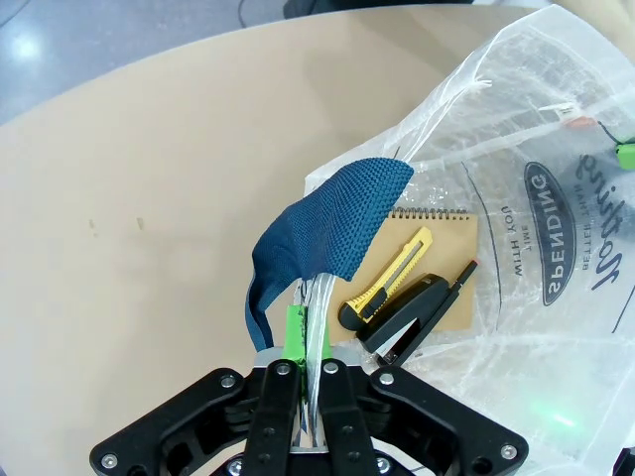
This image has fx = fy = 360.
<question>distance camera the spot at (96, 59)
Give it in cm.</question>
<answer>112.3 cm.</answer>
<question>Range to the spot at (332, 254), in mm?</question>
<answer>117 mm.</answer>
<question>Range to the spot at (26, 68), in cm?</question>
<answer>103.3 cm.</answer>
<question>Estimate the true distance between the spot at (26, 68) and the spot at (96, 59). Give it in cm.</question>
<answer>35.0 cm.</answer>
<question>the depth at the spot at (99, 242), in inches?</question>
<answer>14.2 in.</answer>
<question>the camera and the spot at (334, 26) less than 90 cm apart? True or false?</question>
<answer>True.</answer>
